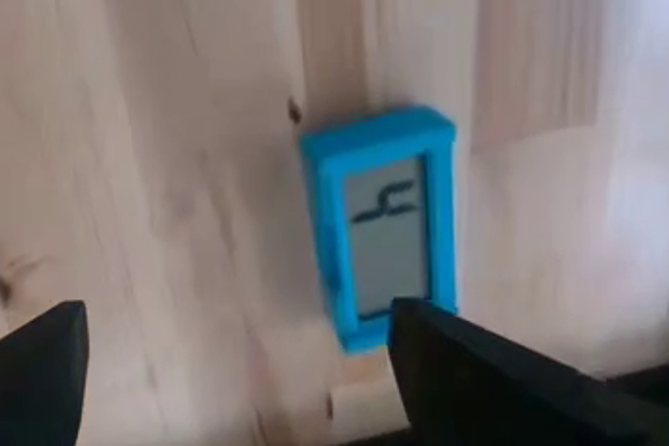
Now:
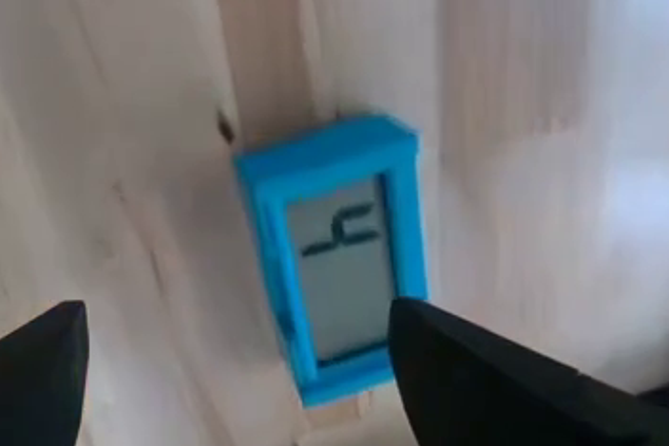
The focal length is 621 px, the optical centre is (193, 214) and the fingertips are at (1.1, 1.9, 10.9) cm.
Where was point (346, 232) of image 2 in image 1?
[390, 204]
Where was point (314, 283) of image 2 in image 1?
[360, 247]
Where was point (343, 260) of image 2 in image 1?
[385, 229]
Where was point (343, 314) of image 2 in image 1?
[382, 275]
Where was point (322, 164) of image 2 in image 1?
[373, 144]
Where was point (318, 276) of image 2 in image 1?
[364, 241]
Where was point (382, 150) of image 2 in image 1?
[425, 136]
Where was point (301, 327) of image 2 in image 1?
[347, 285]
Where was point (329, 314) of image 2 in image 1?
[371, 275]
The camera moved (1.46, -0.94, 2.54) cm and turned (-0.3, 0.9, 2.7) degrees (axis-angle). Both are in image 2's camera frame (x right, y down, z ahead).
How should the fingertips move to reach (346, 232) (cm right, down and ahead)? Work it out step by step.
Same point in image 1: (390, 204)
Lens distortion: small
Without the rotation = (390, 204) rotated by (0.3, -0.9, -2.7) degrees = (379, 192)
Shift in y = 192 − 232 = -40 px
Pixels from centre = 192 − 214 = -22 px
Depth = (focal length × move down − pixels from centre × move ahead) / shift = (621 × (-0.94) − (-22) × 2.54) / (-40) = (-583.74 − (-55.88)) / (-40) = -527.86 / (-40) = 13.2 cm
Right of the camera = (x − centre x) × depth / focal length = (346 − 193) × 13.2 / 621 = 3.3 cm
Down from the camera = (y − centre y) × depth / focal length = (232 − 214) × 13.2 / 621 = 0.4 cm
Offset = (right, down, depth) − fingertips = (3.3, 0.4, 13.2) − (1.1, 1.9, 10.9) = (2.2, -1.5, 2.3) cm
Between the fingers? no
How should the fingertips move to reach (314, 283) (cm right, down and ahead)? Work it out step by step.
Same point in image 1: (360, 247)
Lens distortion: small
Without the rotation = (360, 247) rotated by (0.3, -0.9, -2.7) degrees = (351, 236)
Shift in y = 236 − 283 = -47 px
Pixels from centre = 236 − 214 = 22 px
Depth = (focal length × move down − pixels from centre × move ahead) / shift = (621 × (-0.94) − 22 × 2.54) / (-47) = (-583.74 − 55.88) / (-47) = -639.62 / (-47) = 13.6 cm
Right of the camera = (x − centre x) × depth / focal length = (314 − 193) × 13.6 / 621 = 2.6 cm
Down from the camera = (y − centre y) × depth / focal length = (283 − 214) × 13.6 / 621 = 1.5 cm
Offset = (right, down, depth) − fingertips = (2.6, 1.5, 13.6) − (1.1, 1.9, 10.9) = (1.5, -0.4, 2.7) cm
Between the fingers? no
